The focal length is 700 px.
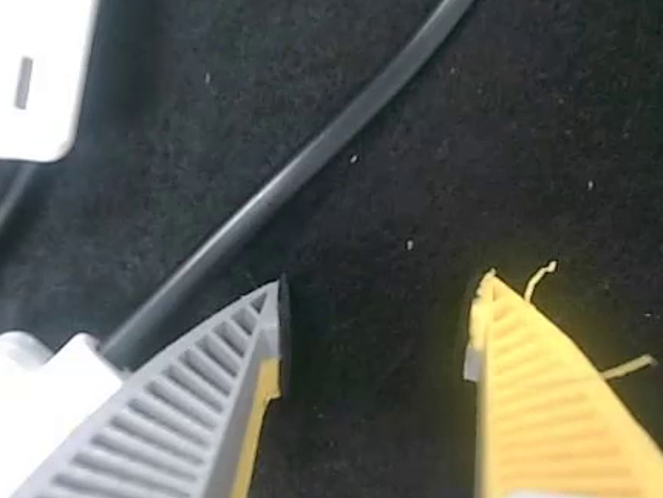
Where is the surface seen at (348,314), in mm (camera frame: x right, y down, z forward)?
(3, 12, 126)

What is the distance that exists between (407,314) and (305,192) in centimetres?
2.9

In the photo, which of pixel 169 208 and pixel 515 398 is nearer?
pixel 515 398

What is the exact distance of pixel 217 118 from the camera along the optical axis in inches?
4.58

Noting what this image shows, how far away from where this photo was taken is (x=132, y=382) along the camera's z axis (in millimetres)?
99

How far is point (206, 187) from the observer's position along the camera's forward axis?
11.8 centimetres

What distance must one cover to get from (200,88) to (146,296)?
36 millimetres

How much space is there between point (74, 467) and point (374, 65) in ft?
0.243

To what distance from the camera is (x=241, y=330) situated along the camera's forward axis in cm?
10.9

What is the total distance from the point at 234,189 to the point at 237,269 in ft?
0.046

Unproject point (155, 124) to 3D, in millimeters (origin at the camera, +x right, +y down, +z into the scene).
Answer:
(-29, -20, 116)

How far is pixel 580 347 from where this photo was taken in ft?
0.426

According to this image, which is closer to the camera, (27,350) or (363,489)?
(27,350)

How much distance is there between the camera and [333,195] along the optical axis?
0.397 ft

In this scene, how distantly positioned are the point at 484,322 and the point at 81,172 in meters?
0.069

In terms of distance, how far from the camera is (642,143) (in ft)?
0.405

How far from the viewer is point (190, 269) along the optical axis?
0.384ft

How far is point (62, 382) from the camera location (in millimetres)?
106

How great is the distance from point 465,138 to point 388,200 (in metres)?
0.017

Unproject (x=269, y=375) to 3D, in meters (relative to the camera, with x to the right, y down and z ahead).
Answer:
(-0.010, 0.019, 0.111)
